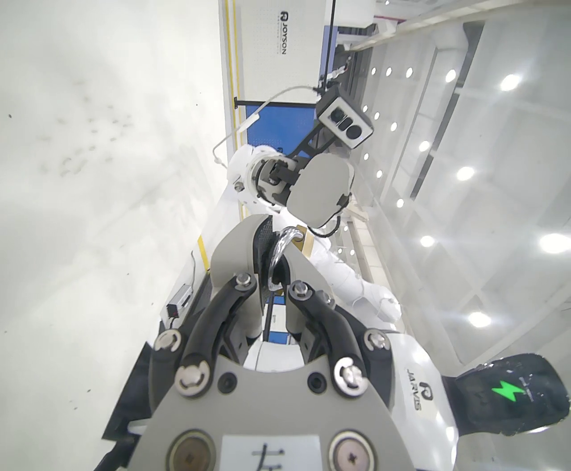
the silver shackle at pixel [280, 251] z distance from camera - 0.4 ft
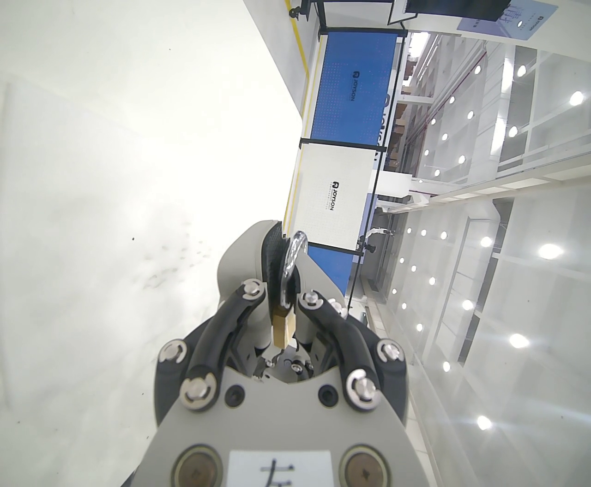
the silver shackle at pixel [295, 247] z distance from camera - 0.4 ft
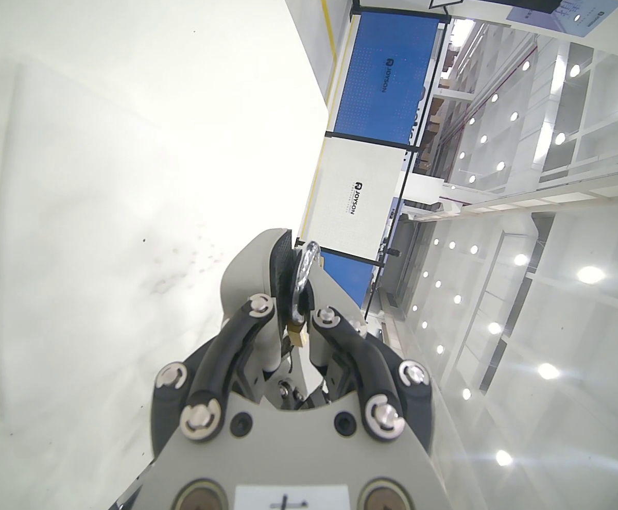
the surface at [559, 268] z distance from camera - 10.8 ft
